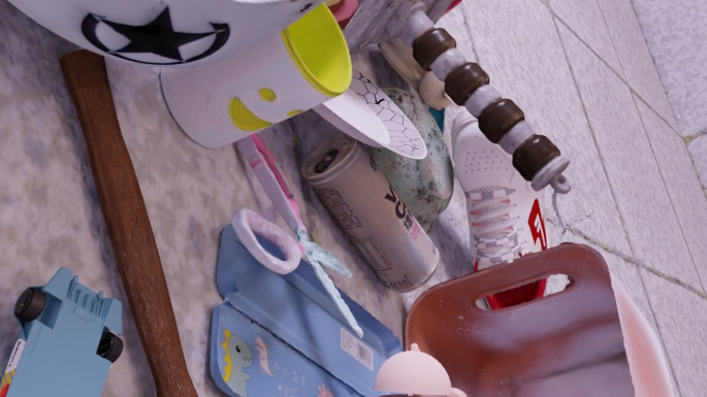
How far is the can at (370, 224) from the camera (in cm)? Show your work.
Opposite edges: (320, 145), (423, 284)
Real size across the view: about 14.1 cm
Apparent size = sqrt((423 - 320)^2 + (284 - 145)^2) = 173 px
Focal length: about 950 px
Depth = focal length * real size / apparent size = 950 * 14.1 / 173 = 77.4 cm
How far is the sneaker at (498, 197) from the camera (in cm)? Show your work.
Opposite edges: (465, 110), (507, 307)
Real size across the view: about 19.6 cm
Apparent size = sqrt((507 - 465)^2 + (307 - 110)^2) = 201 px
Depth = focal length * real size / apparent size = 950 * 19.6 / 201 = 92.6 cm
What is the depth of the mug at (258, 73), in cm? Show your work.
Opposite edges: (170, 115), (346, 42)
Real size across the view: about 13.1 cm
Apparent size = sqrt((346 - 170)^2 + (115 - 42)^2) = 191 px
Depth = focal length * real size / apparent size = 950 * 13.1 / 191 = 65.2 cm
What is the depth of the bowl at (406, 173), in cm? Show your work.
Opposite edges: (381, 88), (454, 185)
Real size across the view: about 11.5 cm
Apparent size = sqrt((454 - 381)^2 + (185 - 88)^2) = 121 px
Depth = focal length * real size / apparent size = 950 * 11.5 / 121 = 90.3 cm
